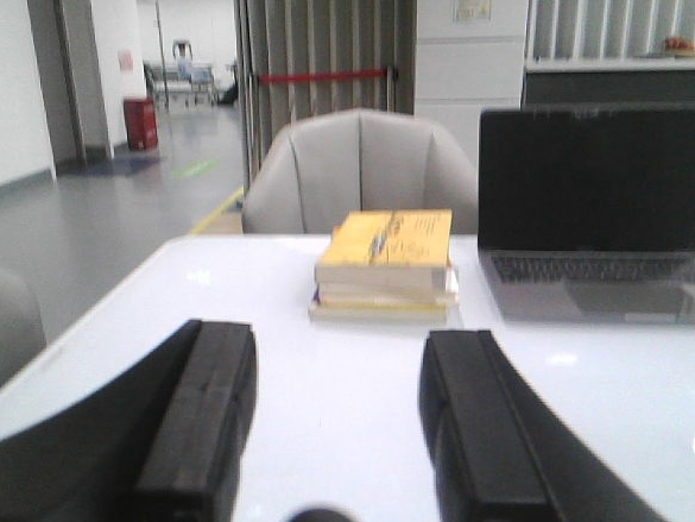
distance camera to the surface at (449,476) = 8cm
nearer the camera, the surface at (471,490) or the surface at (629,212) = the surface at (471,490)
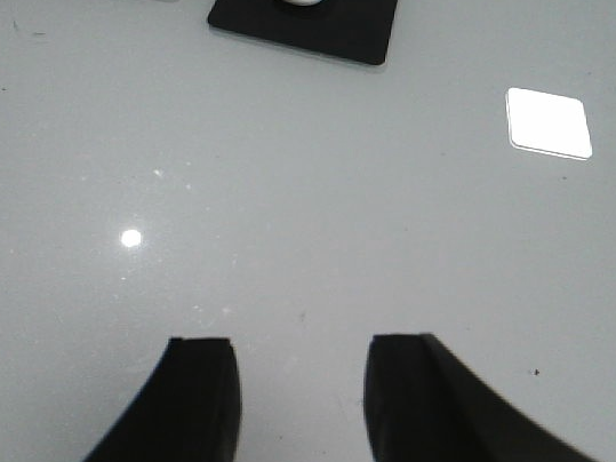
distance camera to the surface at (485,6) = 57cm
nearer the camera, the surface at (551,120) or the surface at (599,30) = the surface at (551,120)
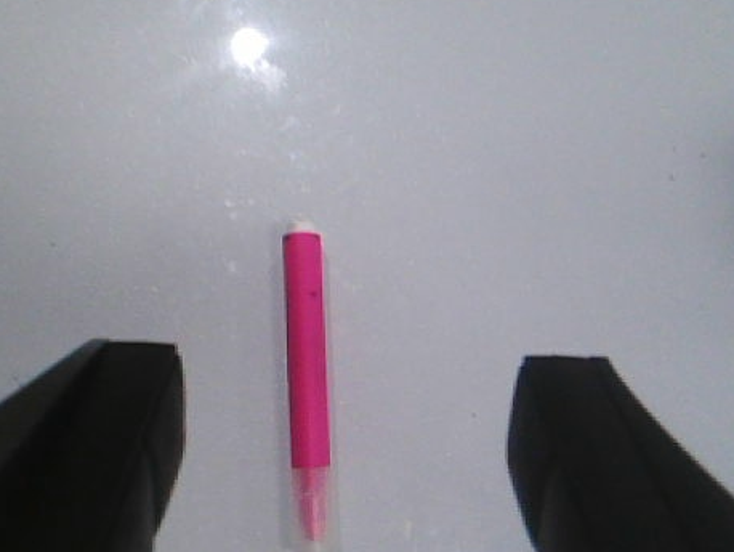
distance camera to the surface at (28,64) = 35cm
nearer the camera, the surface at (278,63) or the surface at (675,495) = the surface at (675,495)
